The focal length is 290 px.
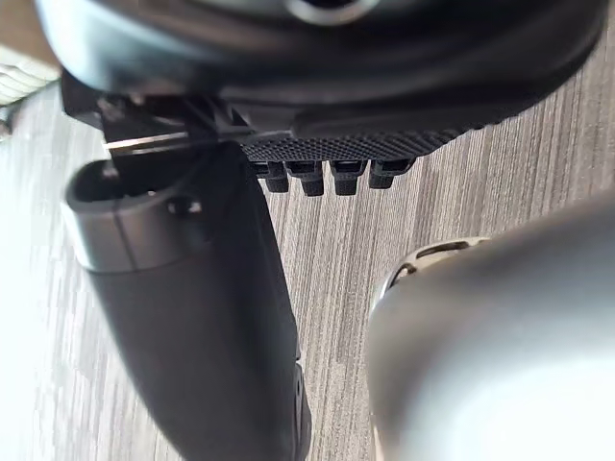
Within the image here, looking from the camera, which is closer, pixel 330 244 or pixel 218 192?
pixel 218 192

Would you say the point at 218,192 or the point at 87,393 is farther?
the point at 87,393

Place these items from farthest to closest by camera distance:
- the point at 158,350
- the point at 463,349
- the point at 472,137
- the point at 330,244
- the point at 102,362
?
the point at 102,362 → the point at 330,244 → the point at 472,137 → the point at 463,349 → the point at 158,350

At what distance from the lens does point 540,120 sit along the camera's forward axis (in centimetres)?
52.2

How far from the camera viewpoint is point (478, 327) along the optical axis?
67mm

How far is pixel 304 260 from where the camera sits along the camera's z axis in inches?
29.36

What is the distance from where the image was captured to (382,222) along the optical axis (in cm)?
65.2

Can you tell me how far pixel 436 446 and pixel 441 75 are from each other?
7.2 centimetres

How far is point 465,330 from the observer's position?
0.223ft

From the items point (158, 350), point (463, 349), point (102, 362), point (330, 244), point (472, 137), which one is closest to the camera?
point (158, 350)

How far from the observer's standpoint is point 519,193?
0.530 meters

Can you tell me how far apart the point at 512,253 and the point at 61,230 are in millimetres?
1946

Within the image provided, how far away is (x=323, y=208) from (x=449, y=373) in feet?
2.199

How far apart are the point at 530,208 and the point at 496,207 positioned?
53 millimetres

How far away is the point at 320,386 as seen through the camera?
696 mm

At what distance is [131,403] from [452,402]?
135.4 cm

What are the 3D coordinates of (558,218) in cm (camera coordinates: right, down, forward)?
(6.7, -0.4, 7.9)

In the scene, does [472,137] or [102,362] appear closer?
[472,137]

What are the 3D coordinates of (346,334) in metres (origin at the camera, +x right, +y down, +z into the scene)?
(0.075, 0.233, 0.674)

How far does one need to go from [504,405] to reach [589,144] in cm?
63.4

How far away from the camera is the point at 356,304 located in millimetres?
668

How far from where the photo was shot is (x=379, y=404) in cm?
7.6

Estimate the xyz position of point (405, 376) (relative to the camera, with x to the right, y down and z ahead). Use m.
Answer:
(0.023, 0.035, 0.072)
